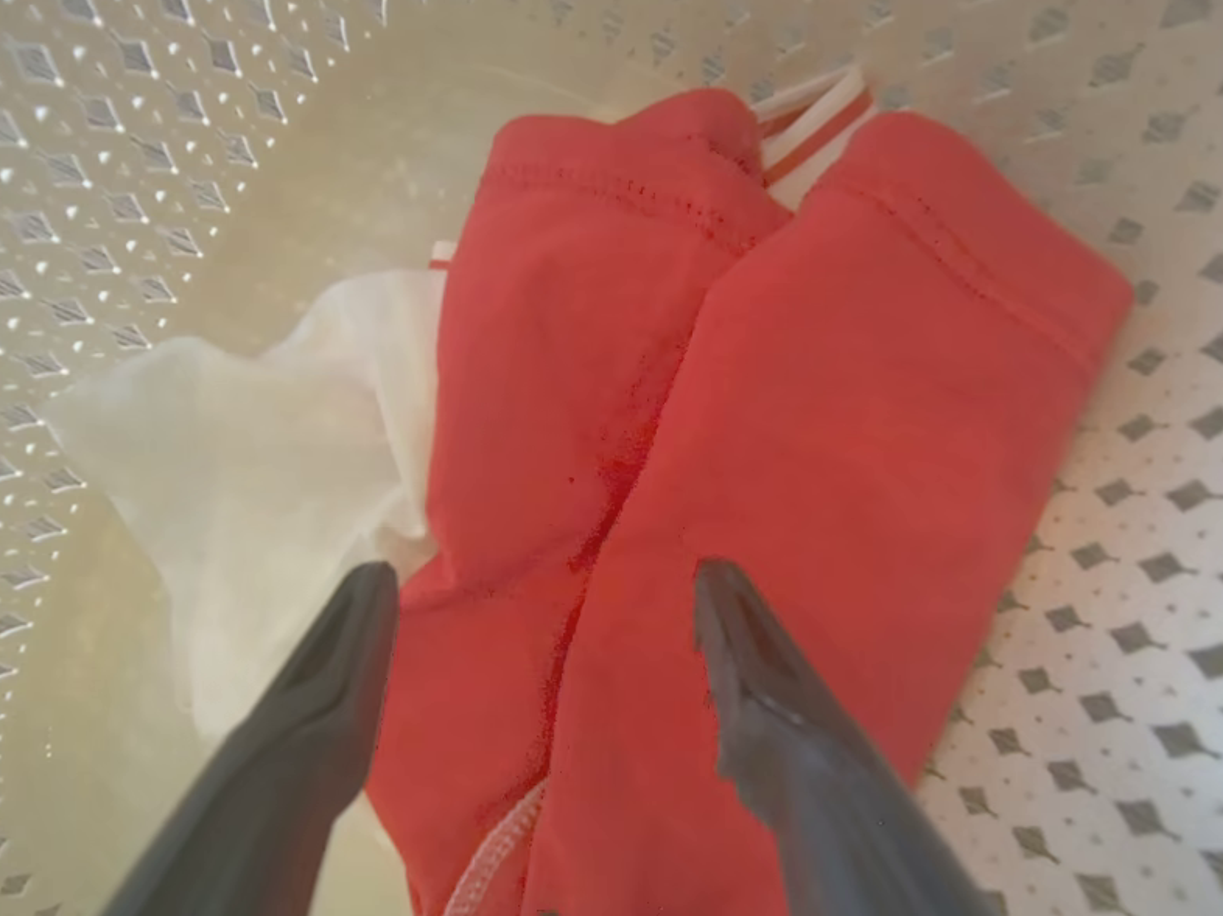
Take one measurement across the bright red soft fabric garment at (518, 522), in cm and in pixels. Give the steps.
Physical size: about 14.6 cm
Edges: (402, 855), (668, 100)
Size in pixels = sqrt((668 - 402)^2 + (855 - 100)^2) = 800 px
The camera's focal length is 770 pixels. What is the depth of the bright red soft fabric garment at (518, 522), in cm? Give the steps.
Distance from the camera = focal length * physical size / size in pixels = 770 * 14.6 / 800 = 14.1 cm
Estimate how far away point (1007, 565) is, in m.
0.13
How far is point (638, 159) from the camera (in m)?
0.13
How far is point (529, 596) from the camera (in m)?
0.14
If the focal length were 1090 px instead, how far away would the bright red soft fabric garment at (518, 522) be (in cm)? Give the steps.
Distance from the camera = focal length * physical size / size in pixels = 1090 * 14.6 / 800 = 19.9 cm
